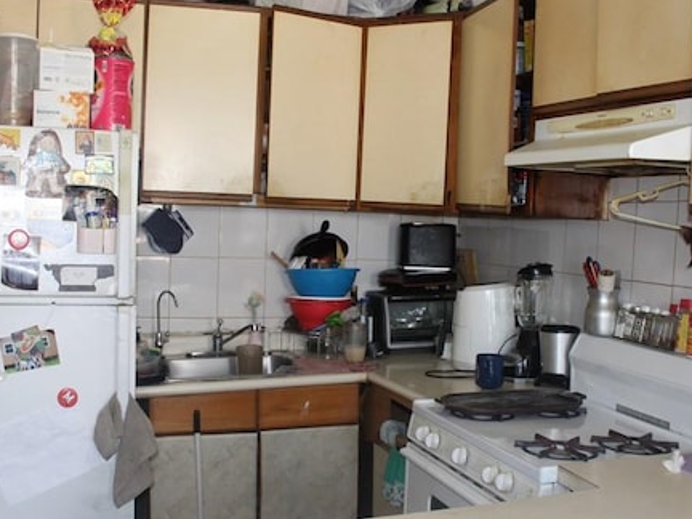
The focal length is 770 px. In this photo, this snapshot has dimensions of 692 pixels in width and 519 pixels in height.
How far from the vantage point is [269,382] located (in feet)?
8.68

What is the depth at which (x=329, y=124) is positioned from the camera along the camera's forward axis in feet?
9.52

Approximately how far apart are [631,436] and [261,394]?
1237mm

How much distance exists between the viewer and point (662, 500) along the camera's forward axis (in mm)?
1431

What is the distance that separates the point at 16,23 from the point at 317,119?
1.06 metres

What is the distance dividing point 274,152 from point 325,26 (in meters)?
0.51

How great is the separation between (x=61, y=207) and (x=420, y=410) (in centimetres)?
117

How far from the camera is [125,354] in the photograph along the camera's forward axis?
7.21 feet

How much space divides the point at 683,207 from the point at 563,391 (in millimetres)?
642

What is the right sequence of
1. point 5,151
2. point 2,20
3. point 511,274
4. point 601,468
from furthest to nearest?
point 511,274
point 2,20
point 5,151
point 601,468

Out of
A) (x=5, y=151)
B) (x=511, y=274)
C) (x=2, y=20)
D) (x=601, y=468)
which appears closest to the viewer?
(x=601, y=468)

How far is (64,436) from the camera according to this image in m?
2.15

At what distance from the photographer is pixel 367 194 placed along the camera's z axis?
117 inches

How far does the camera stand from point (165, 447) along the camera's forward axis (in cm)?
253

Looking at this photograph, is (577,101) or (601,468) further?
(577,101)

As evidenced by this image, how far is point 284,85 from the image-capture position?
2821mm

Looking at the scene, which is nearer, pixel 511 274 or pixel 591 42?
pixel 591 42

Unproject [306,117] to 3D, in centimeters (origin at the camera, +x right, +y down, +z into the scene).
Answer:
(-14, -52, 286)

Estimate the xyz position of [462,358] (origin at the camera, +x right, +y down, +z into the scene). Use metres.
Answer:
(0.42, 0.36, 2.77)

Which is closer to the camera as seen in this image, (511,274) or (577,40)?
(577,40)

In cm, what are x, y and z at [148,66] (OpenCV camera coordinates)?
(-68, -67, 269)

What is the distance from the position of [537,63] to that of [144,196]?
4.58ft

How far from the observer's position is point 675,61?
178cm
